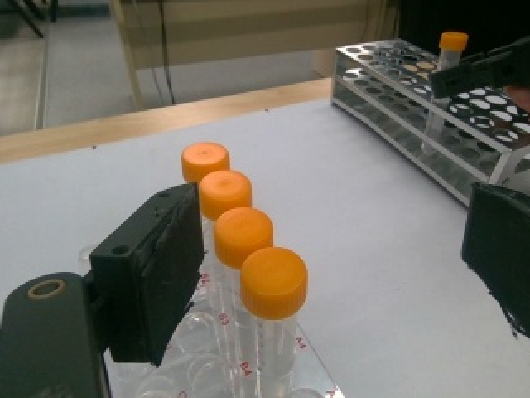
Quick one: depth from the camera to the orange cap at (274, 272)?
10.9 centimeters
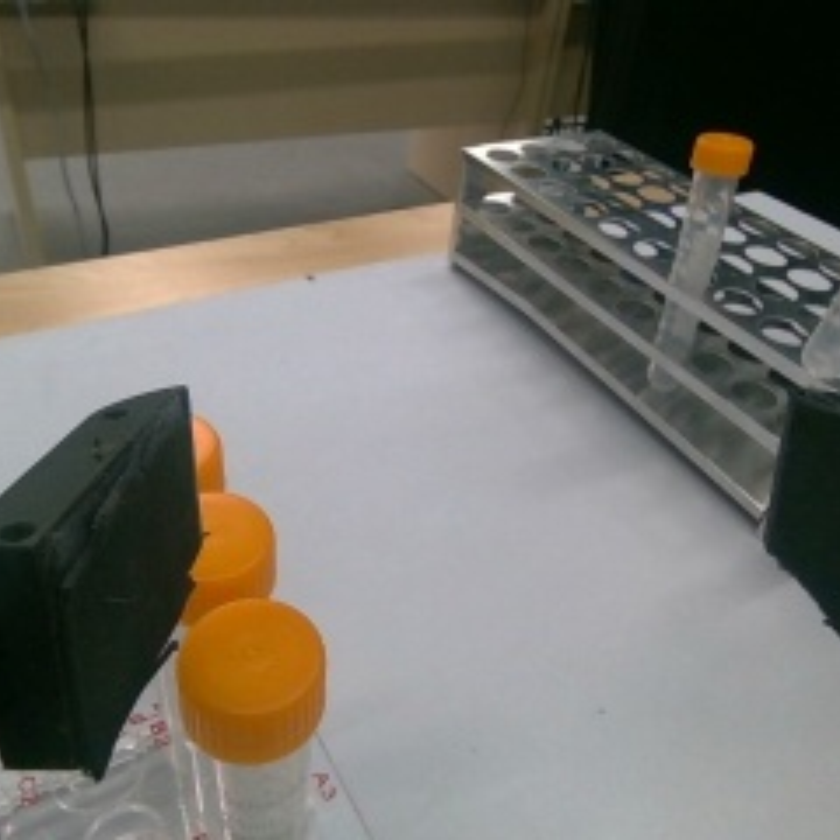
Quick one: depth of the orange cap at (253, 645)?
10.7 centimeters
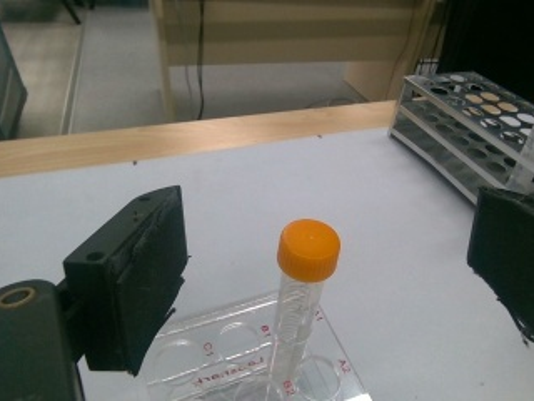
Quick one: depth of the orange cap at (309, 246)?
12.1 centimeters
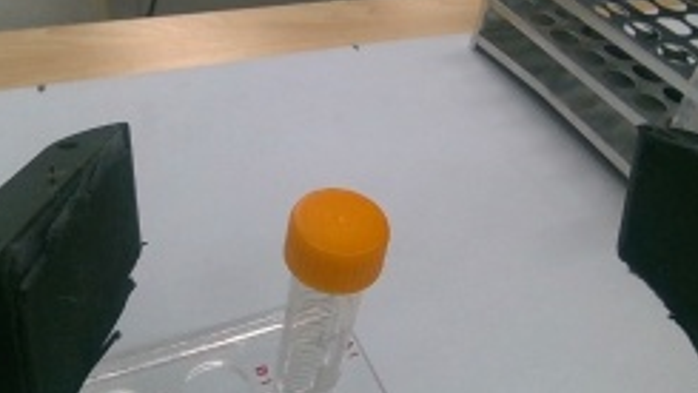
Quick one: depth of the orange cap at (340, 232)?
12.4 centimeters
